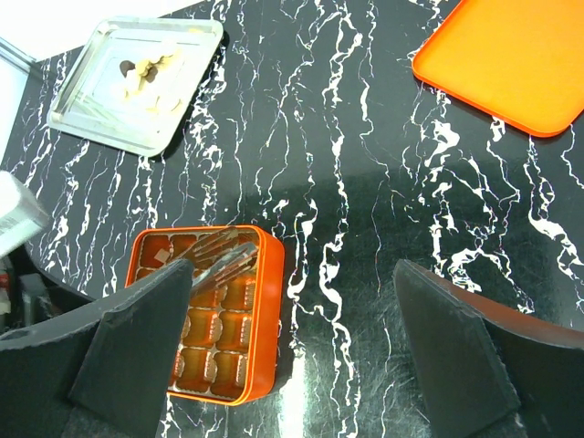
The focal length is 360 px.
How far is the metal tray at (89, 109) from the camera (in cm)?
66.3
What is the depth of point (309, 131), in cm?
47.0
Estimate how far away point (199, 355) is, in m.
0.40
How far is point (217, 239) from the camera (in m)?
0.42
